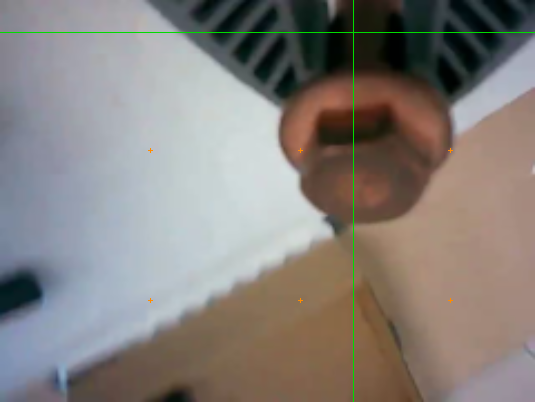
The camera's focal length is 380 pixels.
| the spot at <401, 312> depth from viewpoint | 0.319 meters |
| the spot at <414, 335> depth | 0.309 meters |
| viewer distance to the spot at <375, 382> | 0.304 meters |
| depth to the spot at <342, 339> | 0.324 meters |
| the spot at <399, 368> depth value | 0.300 meters |
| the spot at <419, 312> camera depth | 0.316 meters |
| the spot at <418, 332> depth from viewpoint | 0.310 meters |
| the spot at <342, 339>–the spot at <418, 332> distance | 0.060 meters |
